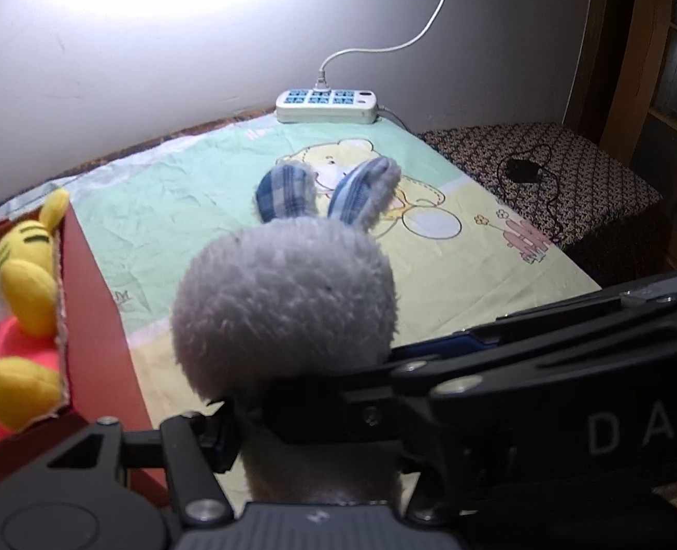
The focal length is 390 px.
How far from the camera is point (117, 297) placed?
0.331 meters

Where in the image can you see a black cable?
(522, 172)

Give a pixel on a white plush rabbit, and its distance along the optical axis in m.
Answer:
[284,306], 0.098 m

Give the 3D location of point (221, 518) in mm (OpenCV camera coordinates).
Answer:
(-21, 43, 56)

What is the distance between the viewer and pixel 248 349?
0.324ft

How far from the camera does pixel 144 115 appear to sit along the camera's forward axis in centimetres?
58.3

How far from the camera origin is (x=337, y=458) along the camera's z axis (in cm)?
9.9

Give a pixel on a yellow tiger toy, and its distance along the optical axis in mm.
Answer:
(25,265), 145 mm

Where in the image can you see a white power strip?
(326,107)

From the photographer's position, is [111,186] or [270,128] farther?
[270,128]

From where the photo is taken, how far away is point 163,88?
0.573 m

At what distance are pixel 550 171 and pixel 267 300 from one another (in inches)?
37.96

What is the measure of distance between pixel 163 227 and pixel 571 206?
786mm

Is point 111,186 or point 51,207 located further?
point 111,186

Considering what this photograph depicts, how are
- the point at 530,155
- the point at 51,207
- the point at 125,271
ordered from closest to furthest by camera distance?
the point at 51,207 < the point at 125,271 < the point at 530,155

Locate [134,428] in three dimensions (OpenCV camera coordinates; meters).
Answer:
(-0.119, 0.088, 0.189)

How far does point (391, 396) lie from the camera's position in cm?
8.4

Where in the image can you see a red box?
(98, 322)

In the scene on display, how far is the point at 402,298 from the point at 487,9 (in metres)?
0.887

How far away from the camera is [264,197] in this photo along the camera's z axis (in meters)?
0.177

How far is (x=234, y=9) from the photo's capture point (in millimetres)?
541

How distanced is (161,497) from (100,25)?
0.662 meters
